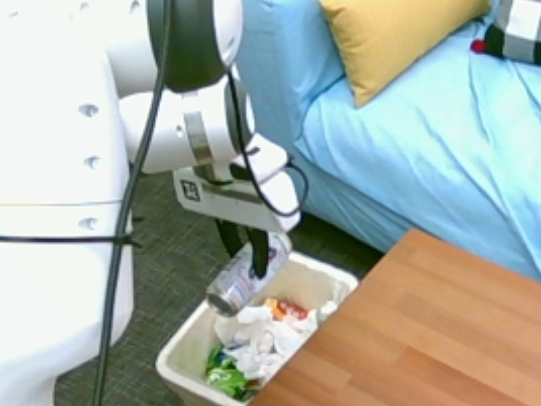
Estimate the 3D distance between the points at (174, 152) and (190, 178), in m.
0.199
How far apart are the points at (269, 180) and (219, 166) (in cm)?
6.6
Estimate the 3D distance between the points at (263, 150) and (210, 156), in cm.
11.8
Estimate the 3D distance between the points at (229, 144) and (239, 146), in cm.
1.2
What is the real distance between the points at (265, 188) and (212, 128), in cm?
13.4
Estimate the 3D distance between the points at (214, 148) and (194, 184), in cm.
20.3
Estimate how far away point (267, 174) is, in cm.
102.2
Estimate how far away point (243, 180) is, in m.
1.023
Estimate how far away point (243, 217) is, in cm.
108.7
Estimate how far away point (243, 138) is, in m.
0.927
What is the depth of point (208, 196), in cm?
110.6
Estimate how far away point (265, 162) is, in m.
1.022
